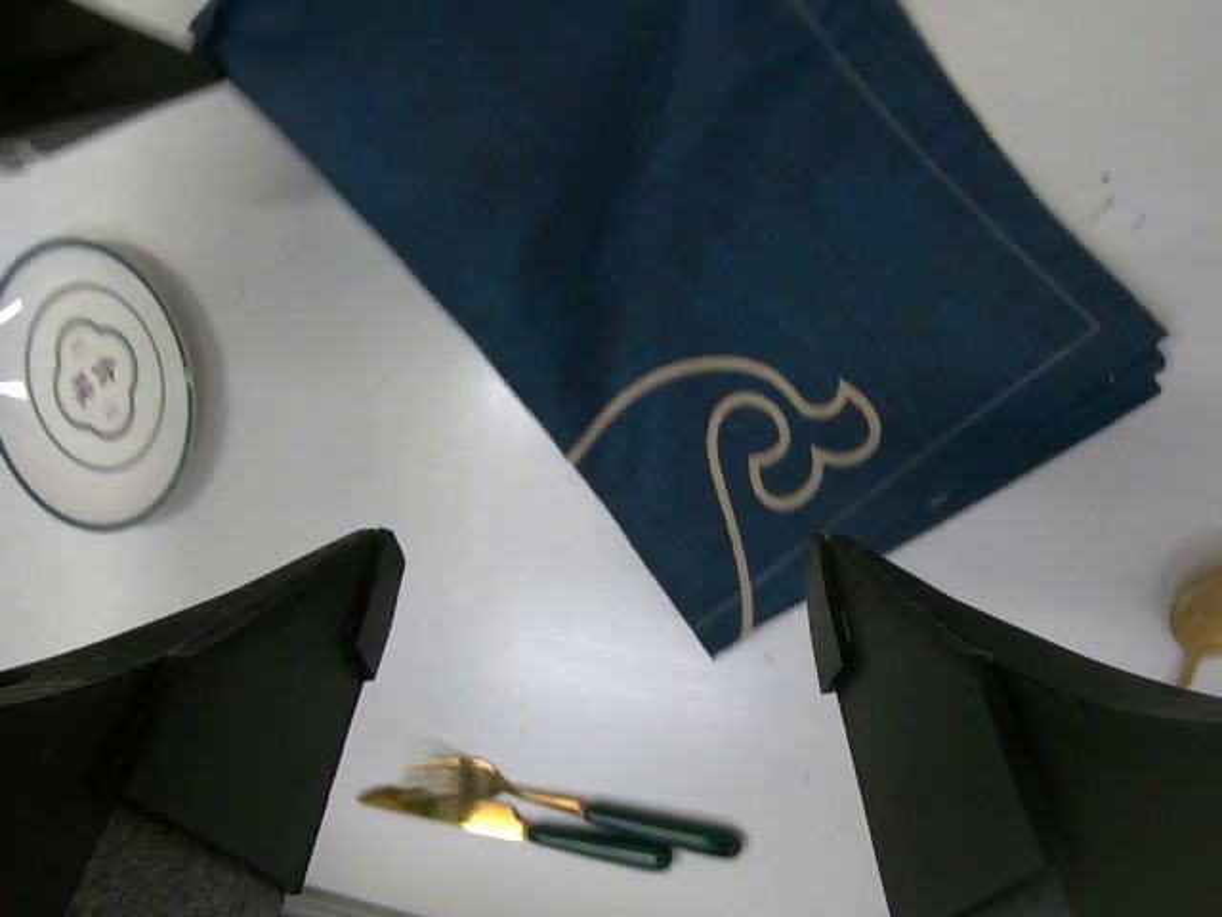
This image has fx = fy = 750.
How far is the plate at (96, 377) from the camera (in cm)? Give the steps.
Real size ≈ 18.3 cm
Edges: (97, 245), (97, 528)
Size in the image = 528 − 245 = 283 px
Distance = focal length × real size ÷ size in the image = 750 × 18.3 ÷ 283 = 48.5 cm
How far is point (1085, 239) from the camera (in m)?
0.30
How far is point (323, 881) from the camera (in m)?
0.47
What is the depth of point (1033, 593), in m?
0.32
